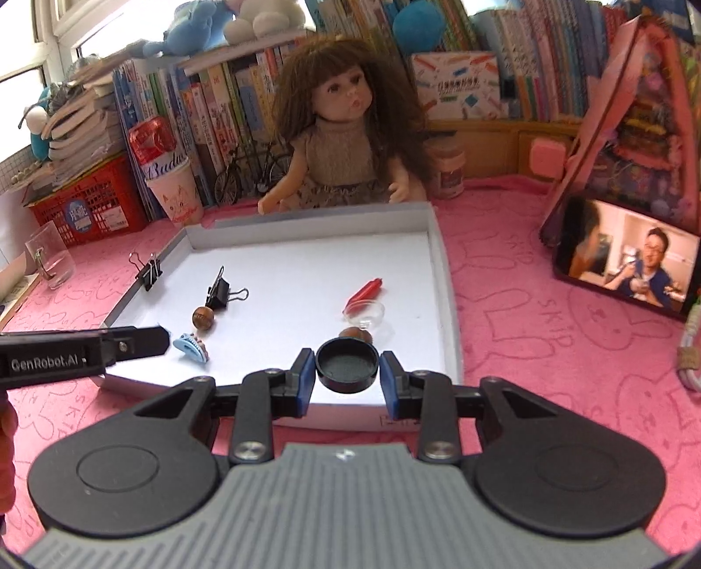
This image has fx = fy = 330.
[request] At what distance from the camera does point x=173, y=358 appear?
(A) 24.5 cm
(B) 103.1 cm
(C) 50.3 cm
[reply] A
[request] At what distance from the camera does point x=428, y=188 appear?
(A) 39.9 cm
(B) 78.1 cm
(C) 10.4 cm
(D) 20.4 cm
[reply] A
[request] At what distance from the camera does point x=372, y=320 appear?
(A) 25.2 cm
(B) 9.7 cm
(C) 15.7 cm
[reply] A
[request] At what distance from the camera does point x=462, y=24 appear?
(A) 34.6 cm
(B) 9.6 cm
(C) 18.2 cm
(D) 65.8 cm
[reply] A
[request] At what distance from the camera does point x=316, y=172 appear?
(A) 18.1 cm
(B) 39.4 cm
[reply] B
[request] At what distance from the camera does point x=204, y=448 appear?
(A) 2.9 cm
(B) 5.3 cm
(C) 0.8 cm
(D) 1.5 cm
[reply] B
